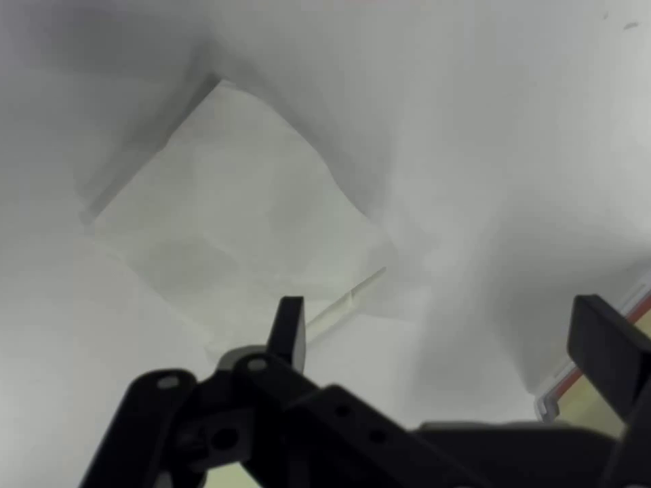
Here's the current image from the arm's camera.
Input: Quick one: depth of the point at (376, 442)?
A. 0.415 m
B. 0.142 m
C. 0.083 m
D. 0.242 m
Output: C. 0.083 m
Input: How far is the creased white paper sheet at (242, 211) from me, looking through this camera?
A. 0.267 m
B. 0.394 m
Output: A. 0.267 m
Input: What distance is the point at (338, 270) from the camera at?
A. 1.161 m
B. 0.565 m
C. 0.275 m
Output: C. 0.275 m
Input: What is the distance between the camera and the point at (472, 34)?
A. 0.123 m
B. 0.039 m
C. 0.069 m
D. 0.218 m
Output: D. 0.218 m
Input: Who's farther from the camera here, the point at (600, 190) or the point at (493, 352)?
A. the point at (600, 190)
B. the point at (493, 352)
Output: B. the point at (493, 352)
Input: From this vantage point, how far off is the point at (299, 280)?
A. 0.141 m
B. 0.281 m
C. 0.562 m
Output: B. 0.281 m
